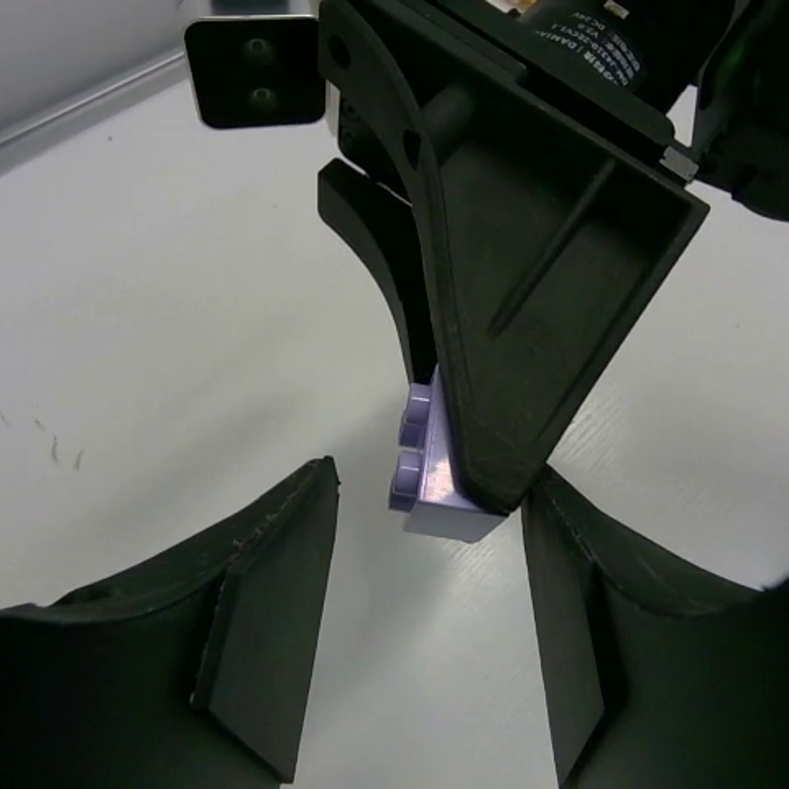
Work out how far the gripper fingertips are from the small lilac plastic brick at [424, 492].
Distance is 2.1 cm.
